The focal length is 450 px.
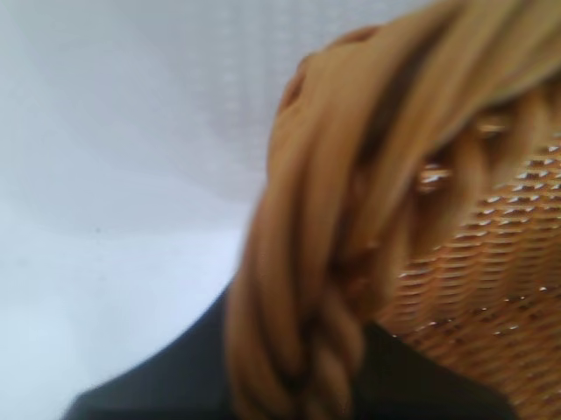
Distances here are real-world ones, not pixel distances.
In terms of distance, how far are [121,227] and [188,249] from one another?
3.3 cm

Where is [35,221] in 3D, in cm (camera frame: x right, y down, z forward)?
(-10.2, 1.0, 18.6)

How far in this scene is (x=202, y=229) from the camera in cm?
21.4

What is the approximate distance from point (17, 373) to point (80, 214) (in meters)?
0.087

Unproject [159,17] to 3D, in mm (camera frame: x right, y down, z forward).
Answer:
(-47, -68, 170)

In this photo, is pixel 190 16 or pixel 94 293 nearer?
pixel 190 16

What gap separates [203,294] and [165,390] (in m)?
0.175

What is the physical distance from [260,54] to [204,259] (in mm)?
100

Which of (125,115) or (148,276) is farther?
(148,276)

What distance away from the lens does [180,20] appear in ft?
0.566

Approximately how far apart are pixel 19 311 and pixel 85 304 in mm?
26

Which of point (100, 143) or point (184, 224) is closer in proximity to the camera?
point (100, 143)

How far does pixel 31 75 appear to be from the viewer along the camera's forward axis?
164mm

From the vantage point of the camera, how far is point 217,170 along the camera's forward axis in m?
0.204

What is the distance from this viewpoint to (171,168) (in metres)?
0.196

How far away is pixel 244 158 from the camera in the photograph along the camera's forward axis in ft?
0.677

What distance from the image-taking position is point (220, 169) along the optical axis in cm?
20.5

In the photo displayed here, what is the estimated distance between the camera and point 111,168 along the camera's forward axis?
18.8cm

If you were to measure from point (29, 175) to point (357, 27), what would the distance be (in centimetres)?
14.8

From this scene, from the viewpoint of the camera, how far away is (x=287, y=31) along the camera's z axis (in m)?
0.188

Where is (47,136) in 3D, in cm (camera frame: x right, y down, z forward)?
(-9.1, -2.4, 17.4)
